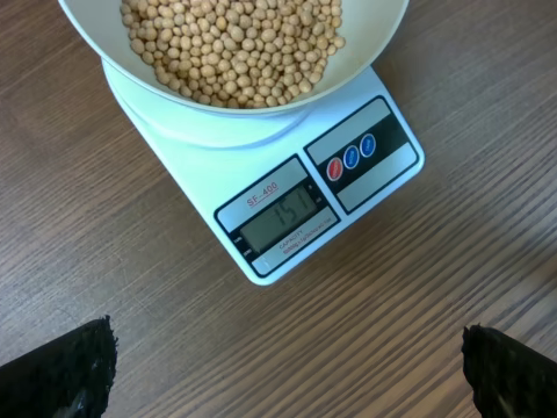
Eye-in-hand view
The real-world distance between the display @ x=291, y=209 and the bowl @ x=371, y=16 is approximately 4.9 inches.
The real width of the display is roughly 0.8 inches.
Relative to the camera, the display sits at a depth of 10.0 inches.
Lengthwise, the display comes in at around 2.0 inches.
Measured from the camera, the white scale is 9.8 inches away.
